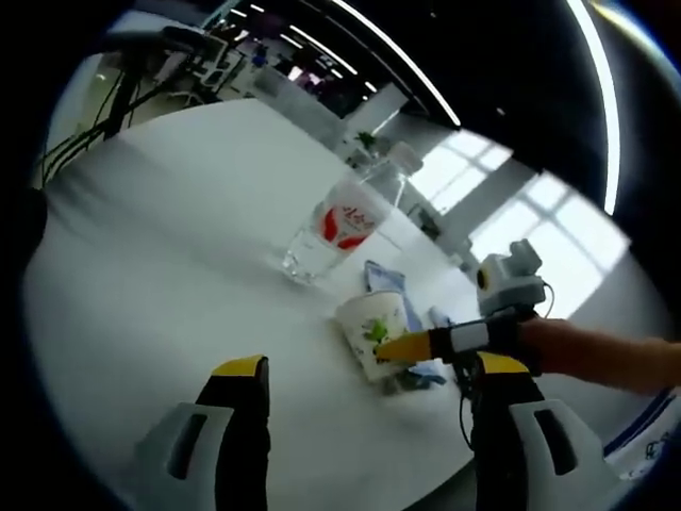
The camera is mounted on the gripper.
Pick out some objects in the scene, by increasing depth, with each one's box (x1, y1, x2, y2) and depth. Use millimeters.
1. clear plastic water bottle: [282, 144, 422, 284]; 188 mm
2. white paper cup: [336, 291, 409, 382]; 211 mm
3. green potted plant: [355, 131, 377, 153]; 3318 mm

